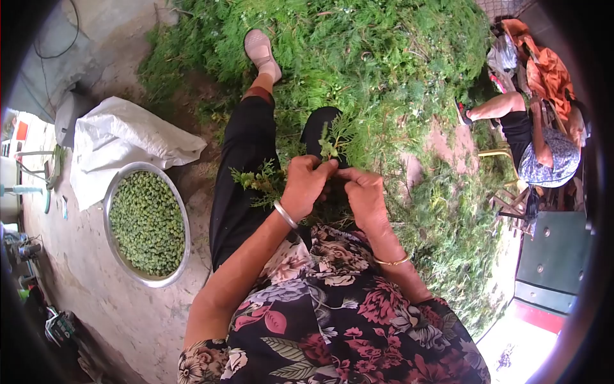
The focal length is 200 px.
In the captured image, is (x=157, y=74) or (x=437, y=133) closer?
(x=157, y=74)

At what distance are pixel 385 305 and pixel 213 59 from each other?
881 millimetres

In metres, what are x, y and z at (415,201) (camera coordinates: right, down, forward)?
(0.510, 0.073, 0.752)

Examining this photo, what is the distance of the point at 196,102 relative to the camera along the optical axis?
0.697m

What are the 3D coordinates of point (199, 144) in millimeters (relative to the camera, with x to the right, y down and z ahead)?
(-393, -159, 697)

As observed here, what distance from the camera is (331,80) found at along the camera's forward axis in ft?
2.211

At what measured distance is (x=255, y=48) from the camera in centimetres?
56.2

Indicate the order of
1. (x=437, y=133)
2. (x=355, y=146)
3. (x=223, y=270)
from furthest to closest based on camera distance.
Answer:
(x=437, y=133), (x=355, y=146), (x=223, y=270)

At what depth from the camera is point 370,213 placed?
282mm

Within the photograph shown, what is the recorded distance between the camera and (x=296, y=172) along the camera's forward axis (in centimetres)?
30.8

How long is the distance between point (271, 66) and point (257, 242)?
1.959 feet

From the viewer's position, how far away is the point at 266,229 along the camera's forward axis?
279 mm

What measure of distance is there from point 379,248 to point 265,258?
7.15 inches

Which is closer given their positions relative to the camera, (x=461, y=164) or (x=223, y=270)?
(x=223, y=270)

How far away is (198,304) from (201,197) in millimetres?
543

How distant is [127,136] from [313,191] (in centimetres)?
67.9

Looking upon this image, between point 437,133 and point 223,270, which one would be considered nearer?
point 223,270

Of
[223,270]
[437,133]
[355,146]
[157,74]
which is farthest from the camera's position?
[437,133]

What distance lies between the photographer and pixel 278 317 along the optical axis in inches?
7.11

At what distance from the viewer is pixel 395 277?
10.84 inches

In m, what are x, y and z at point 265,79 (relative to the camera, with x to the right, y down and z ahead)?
(-0.111, -0.345, 0.580)

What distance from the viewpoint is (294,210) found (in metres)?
0.291

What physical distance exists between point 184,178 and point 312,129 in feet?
1.896
